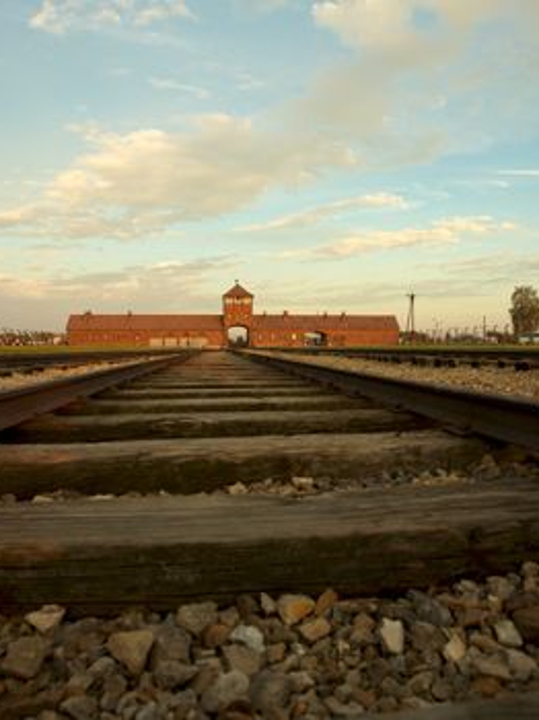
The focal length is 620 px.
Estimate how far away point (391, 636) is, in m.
1.188
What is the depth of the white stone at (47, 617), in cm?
121.9
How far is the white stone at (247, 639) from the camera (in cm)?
118.2
